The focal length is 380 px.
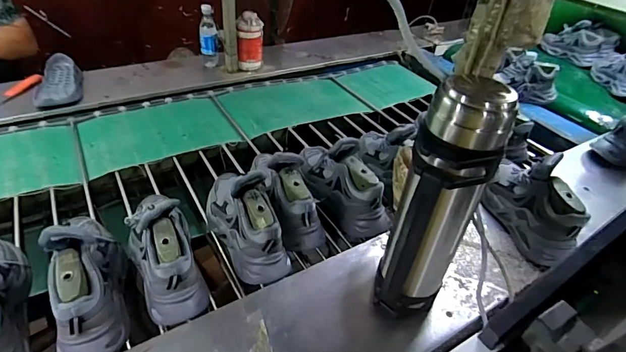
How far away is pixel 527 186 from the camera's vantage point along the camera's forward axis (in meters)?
0.821

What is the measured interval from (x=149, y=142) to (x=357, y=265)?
672 mm

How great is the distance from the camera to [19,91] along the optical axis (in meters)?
1.110

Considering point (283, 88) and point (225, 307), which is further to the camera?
point (283, 88)

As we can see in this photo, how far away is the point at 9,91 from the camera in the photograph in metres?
1.108

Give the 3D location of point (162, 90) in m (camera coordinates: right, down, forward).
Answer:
(-0.493, -0.280, 1.251)

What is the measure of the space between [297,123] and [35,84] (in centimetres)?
77.8

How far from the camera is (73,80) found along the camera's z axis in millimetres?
1167

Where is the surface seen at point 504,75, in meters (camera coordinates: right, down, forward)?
(0.688, -0.362, 1.374)

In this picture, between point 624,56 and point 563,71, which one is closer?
point 624,56

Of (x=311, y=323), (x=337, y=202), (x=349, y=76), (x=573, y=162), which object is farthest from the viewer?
(x=349, y=76)

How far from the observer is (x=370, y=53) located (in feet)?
5.489

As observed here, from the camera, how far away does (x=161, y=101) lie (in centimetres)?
122.0

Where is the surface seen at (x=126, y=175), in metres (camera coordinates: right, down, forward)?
(-0.645, -0.001, 1.326)

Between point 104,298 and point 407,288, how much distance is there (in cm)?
49.1

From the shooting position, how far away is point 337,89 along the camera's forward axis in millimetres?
1434

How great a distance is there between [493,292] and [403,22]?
0.548m

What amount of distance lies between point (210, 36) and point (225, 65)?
0.349 ft

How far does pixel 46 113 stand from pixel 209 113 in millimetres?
445

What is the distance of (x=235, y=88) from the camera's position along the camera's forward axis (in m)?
1.335

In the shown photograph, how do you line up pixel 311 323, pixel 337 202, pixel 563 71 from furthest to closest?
pixel 563 71
pixel 337 202
pixel 311 323

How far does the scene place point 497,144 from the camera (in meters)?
0.480

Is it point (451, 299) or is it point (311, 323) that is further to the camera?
point (451, 299)
